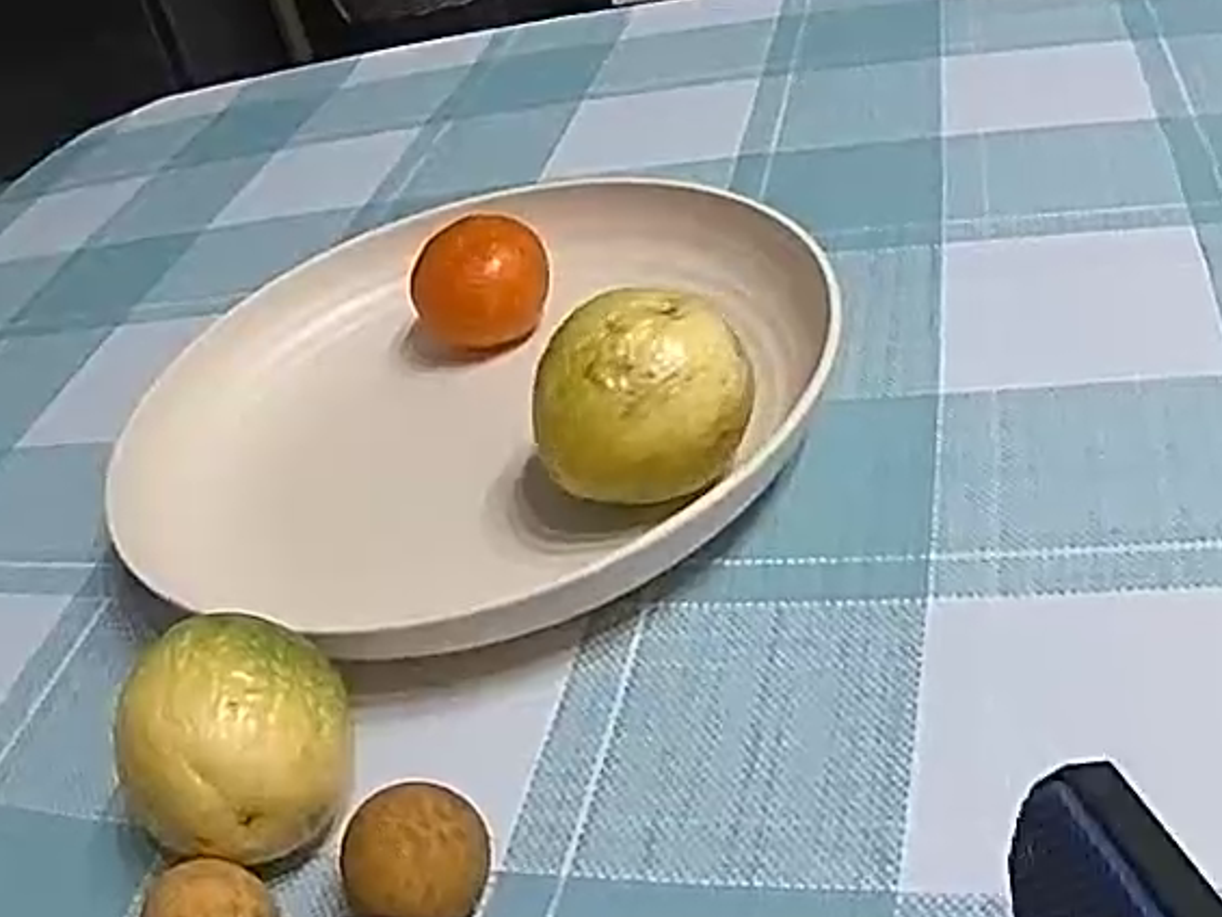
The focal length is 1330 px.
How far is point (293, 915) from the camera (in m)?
0.26
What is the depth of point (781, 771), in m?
0.26
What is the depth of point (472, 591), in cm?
32.9
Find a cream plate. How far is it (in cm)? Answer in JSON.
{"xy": [331, 476], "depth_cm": 39.1}
